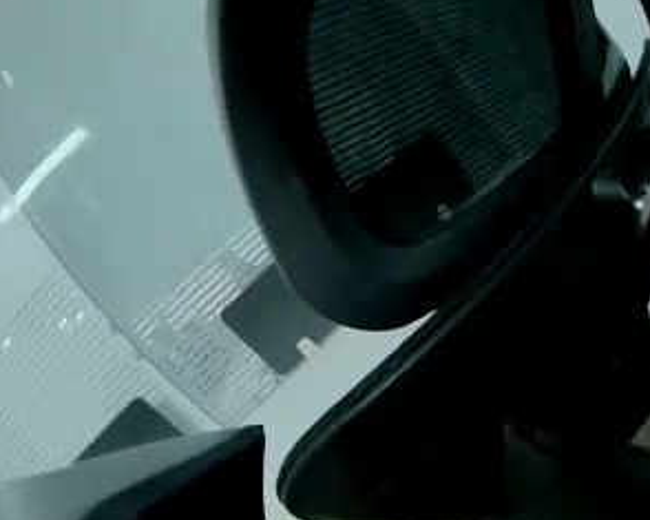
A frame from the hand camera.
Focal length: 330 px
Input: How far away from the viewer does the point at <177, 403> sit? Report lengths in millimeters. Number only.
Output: 875
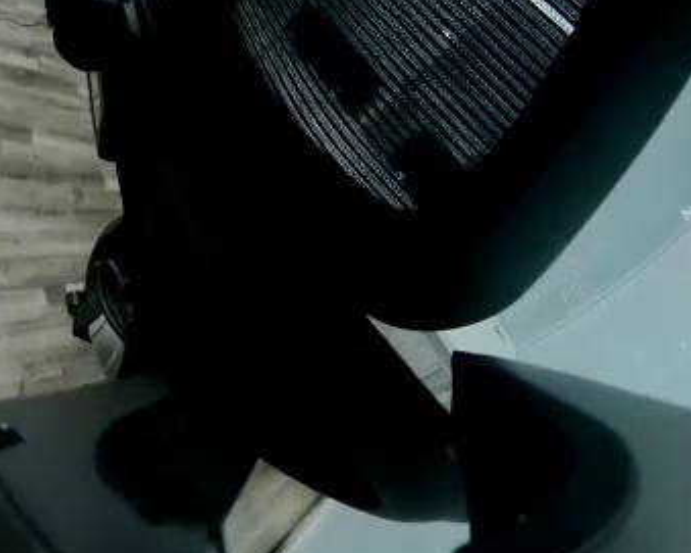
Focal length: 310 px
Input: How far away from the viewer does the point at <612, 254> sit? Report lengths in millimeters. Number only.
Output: 1008
